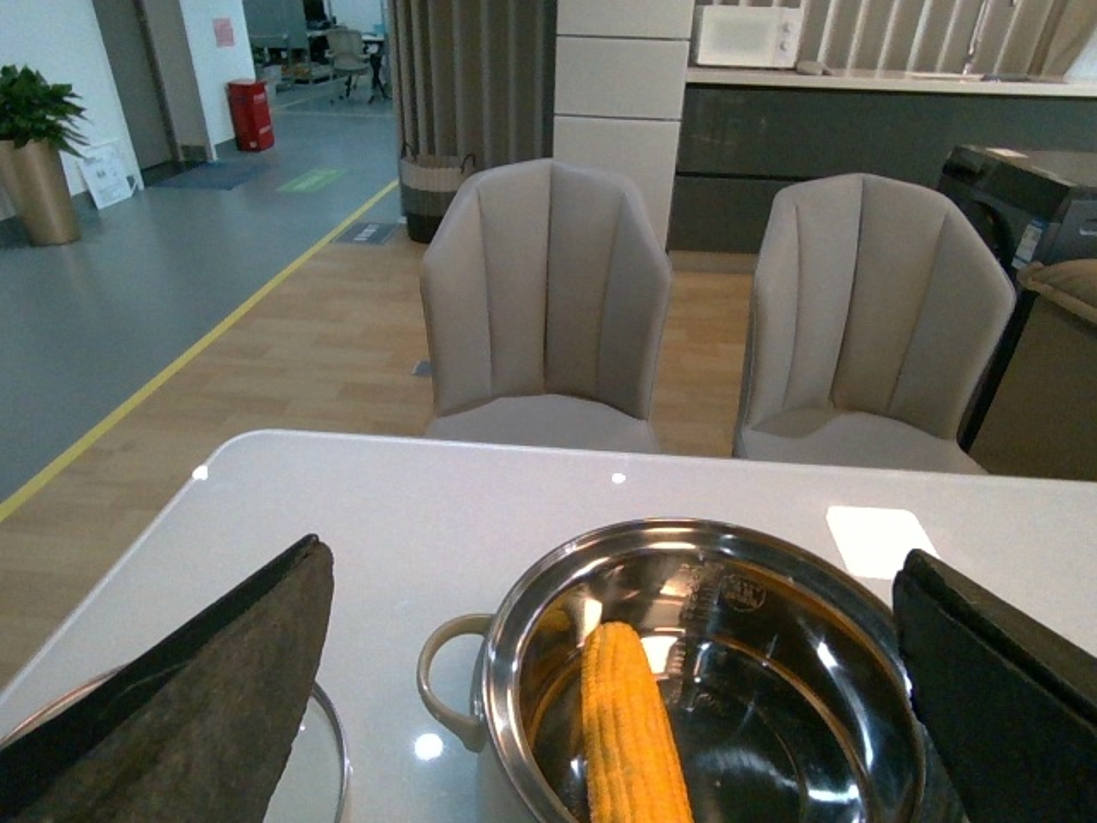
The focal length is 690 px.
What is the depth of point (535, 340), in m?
1.47
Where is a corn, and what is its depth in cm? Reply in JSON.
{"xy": [635, 770], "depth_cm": 31.5}
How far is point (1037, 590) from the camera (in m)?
0.63
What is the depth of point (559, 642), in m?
0.42
